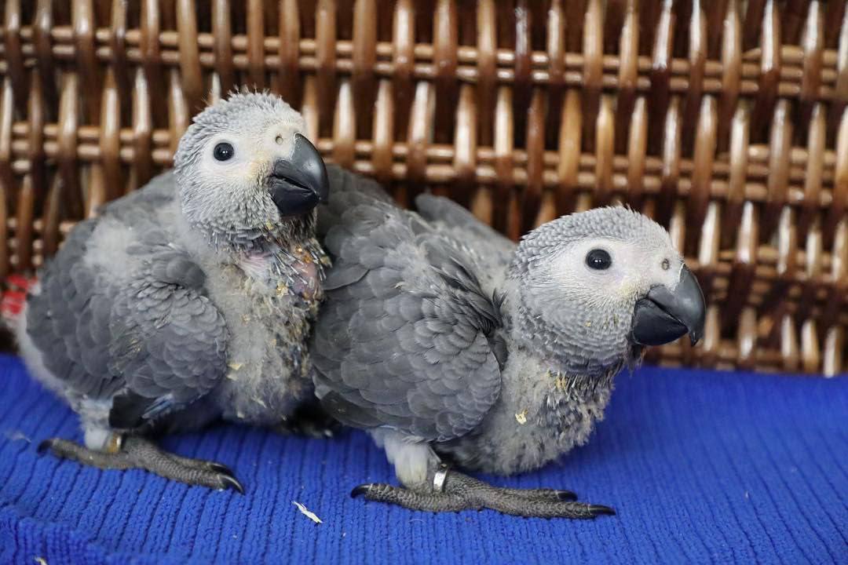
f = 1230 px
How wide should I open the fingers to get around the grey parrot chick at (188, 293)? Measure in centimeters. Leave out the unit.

9

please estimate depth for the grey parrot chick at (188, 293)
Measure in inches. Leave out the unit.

16

